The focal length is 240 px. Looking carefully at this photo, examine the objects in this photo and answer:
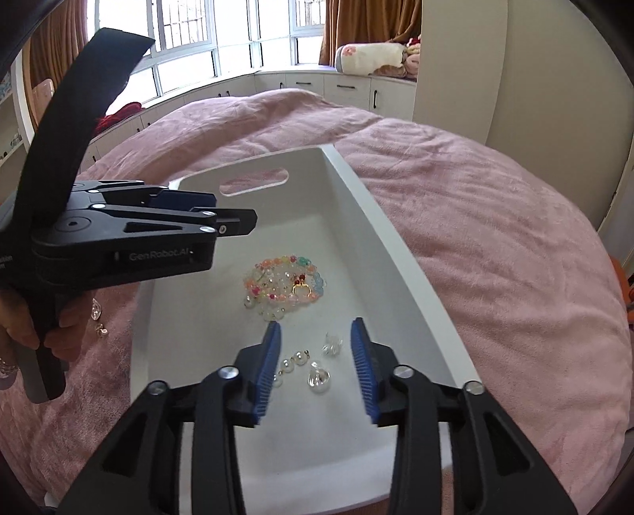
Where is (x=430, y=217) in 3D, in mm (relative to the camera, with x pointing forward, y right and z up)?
(301, 153, 62)

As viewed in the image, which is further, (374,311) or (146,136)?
(146,136)

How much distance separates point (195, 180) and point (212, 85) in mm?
1807

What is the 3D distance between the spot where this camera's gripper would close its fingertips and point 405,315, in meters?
0.054

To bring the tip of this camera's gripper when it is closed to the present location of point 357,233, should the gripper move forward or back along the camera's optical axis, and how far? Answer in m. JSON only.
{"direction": "forward", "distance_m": 0.065}

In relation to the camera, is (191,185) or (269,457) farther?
(191,185)

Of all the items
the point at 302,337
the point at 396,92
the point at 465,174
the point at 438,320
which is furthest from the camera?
the point at 396,92

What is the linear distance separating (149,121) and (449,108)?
1.742m

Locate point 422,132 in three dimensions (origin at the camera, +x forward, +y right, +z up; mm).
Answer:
(517, 269, 335)

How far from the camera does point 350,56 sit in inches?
42.85

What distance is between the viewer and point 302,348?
0.207 m

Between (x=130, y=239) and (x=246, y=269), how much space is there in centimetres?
19.7

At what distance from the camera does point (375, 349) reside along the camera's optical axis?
3.63 inches

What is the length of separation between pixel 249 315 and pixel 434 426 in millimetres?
205

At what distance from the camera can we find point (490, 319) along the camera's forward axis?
7.77 inches

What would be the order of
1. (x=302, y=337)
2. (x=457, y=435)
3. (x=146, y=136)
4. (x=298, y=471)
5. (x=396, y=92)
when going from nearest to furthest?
(x=457, y=435), (x=298, y=471), (x=302, y=337), (x=146, y=136), (x=396, y=92)

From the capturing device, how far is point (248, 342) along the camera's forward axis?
0.213m

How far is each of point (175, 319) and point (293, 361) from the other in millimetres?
104

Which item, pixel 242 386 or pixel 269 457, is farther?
pixel 269 457

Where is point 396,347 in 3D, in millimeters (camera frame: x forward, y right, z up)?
(163, 58, -61)

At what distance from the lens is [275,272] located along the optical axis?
25.8cm

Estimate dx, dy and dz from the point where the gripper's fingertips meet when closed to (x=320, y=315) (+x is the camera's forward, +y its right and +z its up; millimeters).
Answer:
(97, 2, -13)

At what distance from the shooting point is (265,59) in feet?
6.554

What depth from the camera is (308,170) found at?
0.853ft

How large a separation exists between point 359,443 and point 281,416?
67 millimetres

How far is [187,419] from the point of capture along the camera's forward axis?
0.063 m

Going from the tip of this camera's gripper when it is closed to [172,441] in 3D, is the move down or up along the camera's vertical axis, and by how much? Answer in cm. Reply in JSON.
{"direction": "down", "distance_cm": 2.0}
